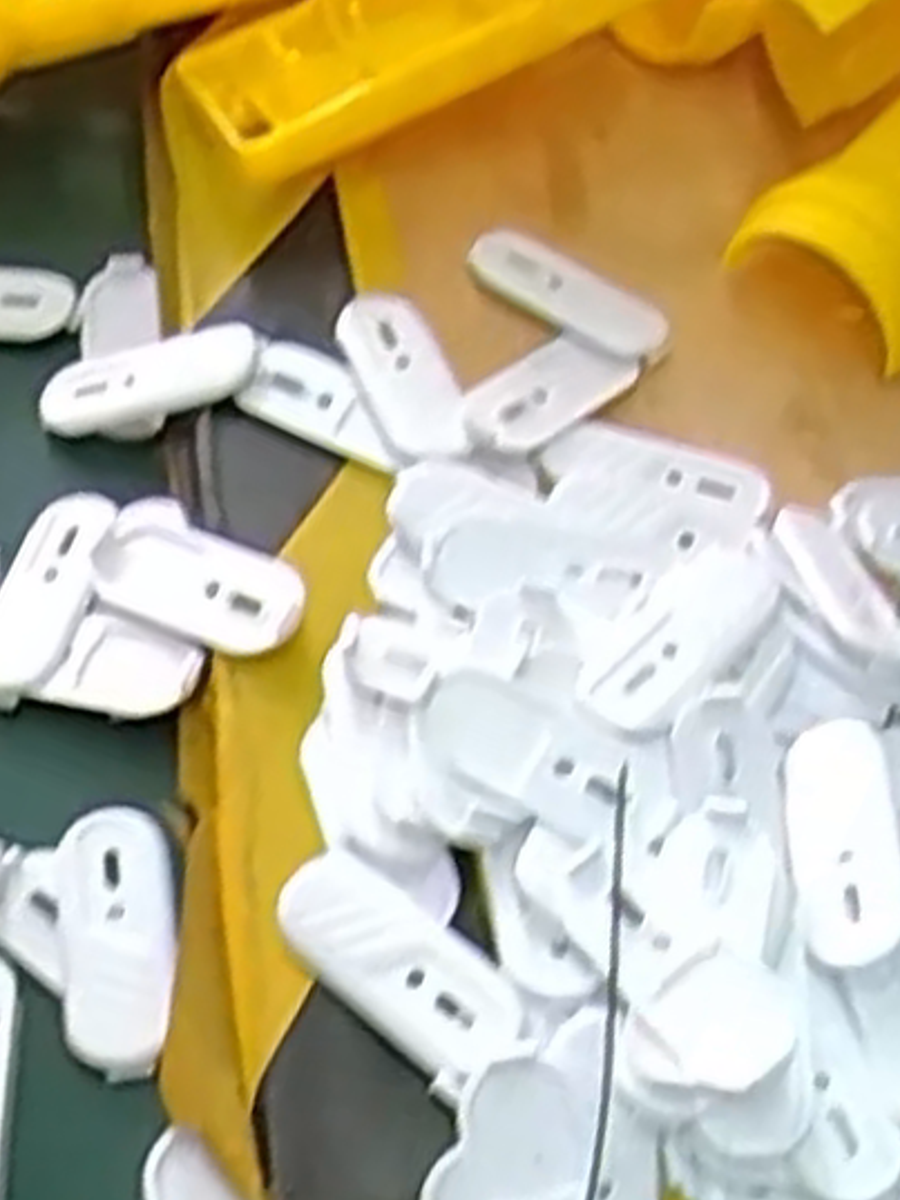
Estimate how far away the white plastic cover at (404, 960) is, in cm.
27.1
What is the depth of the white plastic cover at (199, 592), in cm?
30.9
